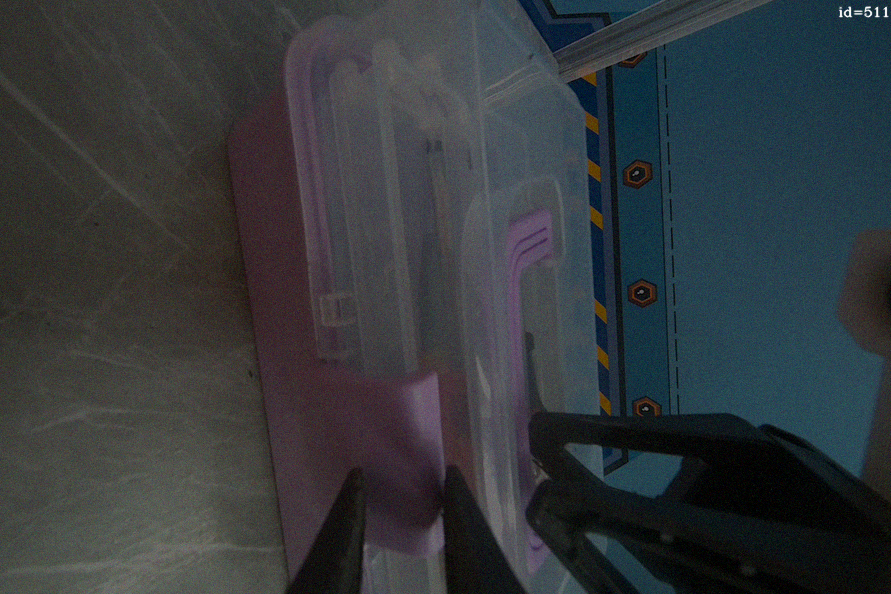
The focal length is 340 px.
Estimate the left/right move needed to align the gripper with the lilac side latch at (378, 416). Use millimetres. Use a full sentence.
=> Measured sideways from the fingers, the position of the lilac side latch at (378, 416) is 7 mm to the left.
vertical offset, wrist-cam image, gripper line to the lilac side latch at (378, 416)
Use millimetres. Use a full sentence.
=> In the gripper's own frame, the lilac side latch at (378, 416)'s up/down displacement from the approach line is 17 mm up.
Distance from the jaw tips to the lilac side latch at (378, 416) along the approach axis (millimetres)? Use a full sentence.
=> Ignoring sideways offset, the lilac side latch at (378, 416) is ahead of the fingertips along the gripper's axis by 9 mm.
